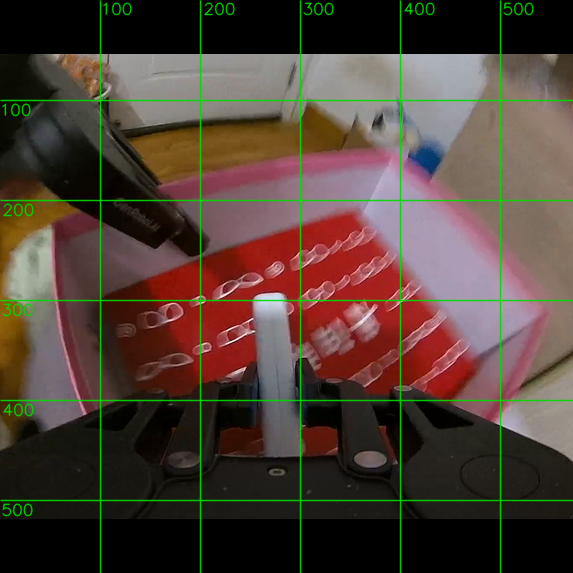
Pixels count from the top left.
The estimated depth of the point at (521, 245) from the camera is 446 millimeters.
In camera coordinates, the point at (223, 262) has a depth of 233 millimeters.
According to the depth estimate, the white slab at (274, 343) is 122 millimeters from the camera.
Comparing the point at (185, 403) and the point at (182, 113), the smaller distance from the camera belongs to the point at (185, 403).
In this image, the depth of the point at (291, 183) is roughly 223 millimeters.
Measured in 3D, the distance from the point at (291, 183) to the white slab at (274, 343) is 140 millimeters.
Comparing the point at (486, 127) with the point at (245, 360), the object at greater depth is the point at (486, 127).
